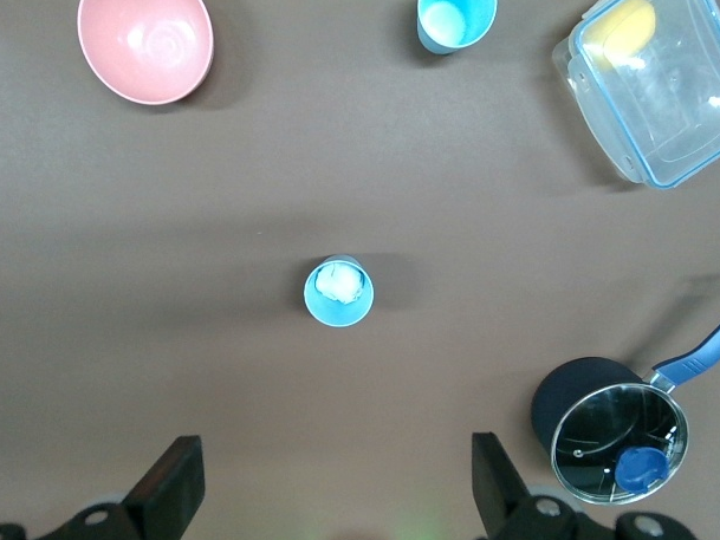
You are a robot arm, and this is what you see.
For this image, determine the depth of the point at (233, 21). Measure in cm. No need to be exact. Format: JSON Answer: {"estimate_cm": 52}
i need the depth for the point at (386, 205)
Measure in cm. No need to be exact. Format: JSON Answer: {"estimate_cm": 56}
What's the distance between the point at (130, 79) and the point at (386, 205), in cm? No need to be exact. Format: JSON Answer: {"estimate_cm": 32}
